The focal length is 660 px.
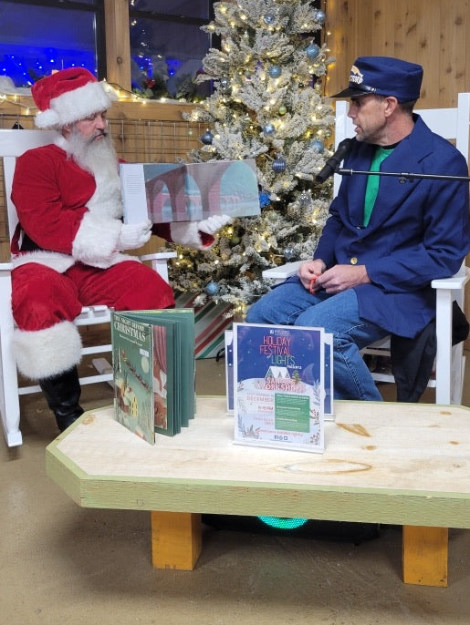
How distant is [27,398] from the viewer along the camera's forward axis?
9.18 feet

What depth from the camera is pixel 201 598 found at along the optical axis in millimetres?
1489

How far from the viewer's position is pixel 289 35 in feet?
9.66

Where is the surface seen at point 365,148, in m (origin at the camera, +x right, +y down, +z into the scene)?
(0.41, -0.51, 2.03)

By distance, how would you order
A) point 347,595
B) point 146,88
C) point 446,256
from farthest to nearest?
point 146,88
point 446,256
point 347,595

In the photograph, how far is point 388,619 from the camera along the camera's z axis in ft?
4.57

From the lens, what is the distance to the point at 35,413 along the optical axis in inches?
103

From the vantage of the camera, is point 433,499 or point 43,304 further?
point 43,304

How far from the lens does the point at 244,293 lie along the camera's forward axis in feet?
9.67

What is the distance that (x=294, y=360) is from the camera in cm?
140

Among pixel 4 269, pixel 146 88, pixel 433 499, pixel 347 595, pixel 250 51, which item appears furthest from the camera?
pixel 146 88

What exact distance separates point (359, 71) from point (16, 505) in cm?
157

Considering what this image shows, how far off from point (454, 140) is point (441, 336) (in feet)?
3.30

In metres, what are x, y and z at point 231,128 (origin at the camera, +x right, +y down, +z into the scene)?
(-0.02, -0.82, 2.93)

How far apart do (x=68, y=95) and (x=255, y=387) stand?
1.39 metres

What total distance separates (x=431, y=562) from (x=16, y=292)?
56.8 inches

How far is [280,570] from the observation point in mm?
1568

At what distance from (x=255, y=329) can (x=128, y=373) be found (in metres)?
0.35

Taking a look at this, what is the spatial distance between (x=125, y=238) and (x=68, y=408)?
0.60 metres

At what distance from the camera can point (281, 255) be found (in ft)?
9.82

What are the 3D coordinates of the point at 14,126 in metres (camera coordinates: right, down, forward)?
(-1.00, -0.85, 3.00)

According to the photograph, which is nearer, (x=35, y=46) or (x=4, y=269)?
(x=4, y=269)

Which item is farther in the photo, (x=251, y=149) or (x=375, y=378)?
(x=251, y=149)
